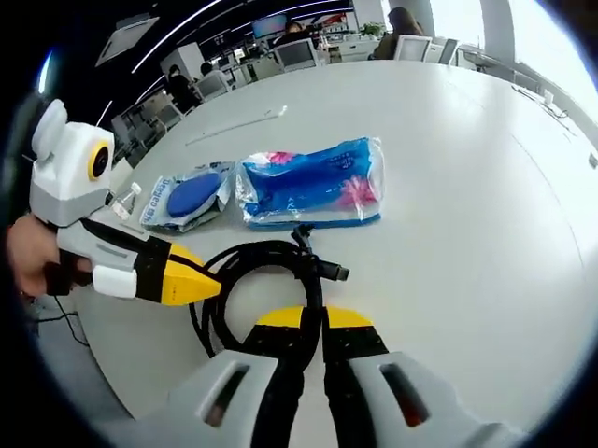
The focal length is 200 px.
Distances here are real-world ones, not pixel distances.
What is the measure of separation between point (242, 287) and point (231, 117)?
0.490 metres

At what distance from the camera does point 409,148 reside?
211mm

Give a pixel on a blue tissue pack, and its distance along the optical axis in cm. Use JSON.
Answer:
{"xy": [313, 182], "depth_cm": 18.4}

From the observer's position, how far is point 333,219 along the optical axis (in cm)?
16.6

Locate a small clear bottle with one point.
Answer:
(124,201)

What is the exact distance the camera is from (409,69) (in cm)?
48.3

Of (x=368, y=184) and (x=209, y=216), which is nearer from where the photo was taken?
(x=368, y=184)

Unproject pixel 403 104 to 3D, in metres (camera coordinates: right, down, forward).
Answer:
(0.174, -0.212, 0.294)

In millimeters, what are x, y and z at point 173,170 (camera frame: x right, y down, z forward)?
(-314, -108, 363)

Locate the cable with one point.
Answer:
(252, 271)

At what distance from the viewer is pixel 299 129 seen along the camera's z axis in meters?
0.300

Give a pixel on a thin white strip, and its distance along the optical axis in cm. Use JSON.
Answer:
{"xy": [238, 124], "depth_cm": 39.9}

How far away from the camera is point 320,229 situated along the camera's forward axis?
0.171 metres

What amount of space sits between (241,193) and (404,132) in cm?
22.7

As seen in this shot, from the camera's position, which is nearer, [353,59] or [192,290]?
[192,290]

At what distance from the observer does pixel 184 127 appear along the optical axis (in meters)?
0.636

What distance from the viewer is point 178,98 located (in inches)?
90.17

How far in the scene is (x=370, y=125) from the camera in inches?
10.27

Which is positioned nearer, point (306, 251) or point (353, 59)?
point (306, 251)

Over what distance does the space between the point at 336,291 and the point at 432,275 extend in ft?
0.237

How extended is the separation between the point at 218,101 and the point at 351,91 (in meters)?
0.725
